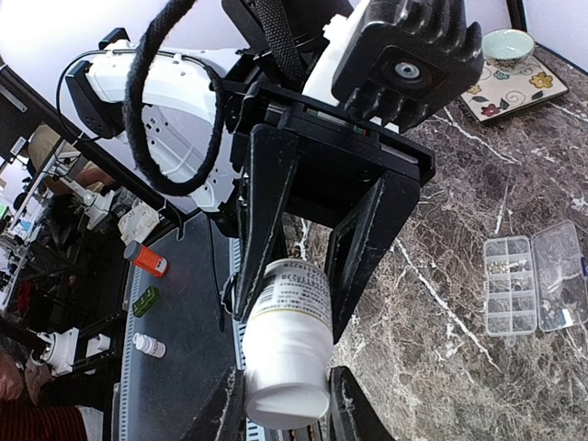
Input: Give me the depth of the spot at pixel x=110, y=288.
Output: That's 2.474 m.
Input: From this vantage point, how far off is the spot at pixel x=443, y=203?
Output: Looks like 0.443 m.
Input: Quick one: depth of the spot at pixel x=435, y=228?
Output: It's 0.430 m away.
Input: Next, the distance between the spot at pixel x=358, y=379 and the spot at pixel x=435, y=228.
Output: That's roughly 0.242 m.
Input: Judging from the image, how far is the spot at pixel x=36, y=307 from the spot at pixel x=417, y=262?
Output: About 2.910 m.
